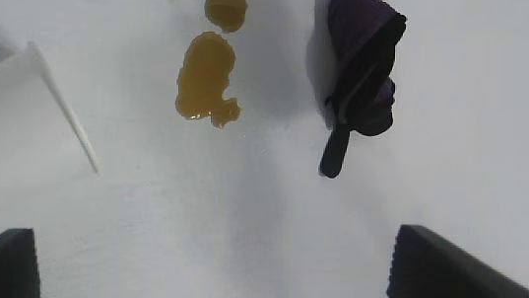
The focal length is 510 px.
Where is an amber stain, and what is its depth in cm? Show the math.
Position in the image: (210, 57)
Edge pixels: (201, 34), (208, 116)
Span in the image = √((208 − 201)² + (116 − 34)²) = 82 px
Actual span ≈ 4.8 cm
Distance = focal length × actual span / span in the image = 510 × 4.8 / 82 = 29.9 cm
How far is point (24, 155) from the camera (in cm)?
25.4
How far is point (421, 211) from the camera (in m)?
0.41
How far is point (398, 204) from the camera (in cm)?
39.7
